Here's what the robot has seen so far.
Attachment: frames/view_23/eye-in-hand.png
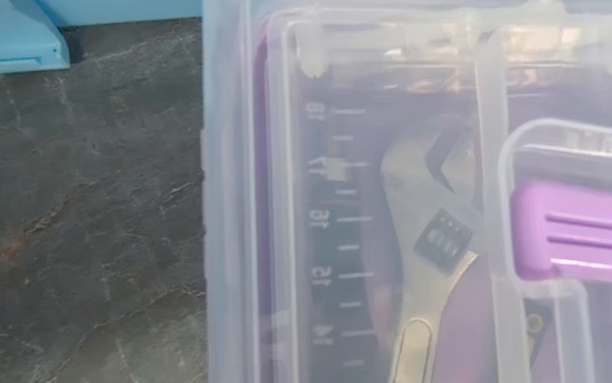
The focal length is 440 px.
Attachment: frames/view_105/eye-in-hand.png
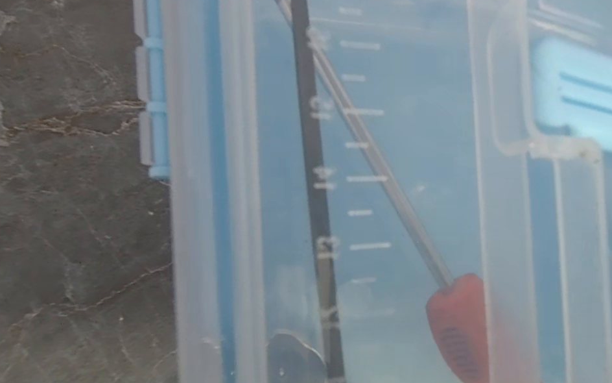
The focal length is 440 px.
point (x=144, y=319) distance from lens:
7.2 inches
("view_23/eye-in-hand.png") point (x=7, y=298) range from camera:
8.5 inches
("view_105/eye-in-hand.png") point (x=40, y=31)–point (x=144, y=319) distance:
4.3 inches
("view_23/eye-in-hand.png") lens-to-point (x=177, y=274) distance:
8.3 inches
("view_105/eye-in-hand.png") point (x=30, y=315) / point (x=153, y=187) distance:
2.4 inches
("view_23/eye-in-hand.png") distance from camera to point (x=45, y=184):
8.8 inches
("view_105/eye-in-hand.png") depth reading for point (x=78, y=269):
7.2 inches
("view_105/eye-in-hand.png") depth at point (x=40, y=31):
7.6 inches
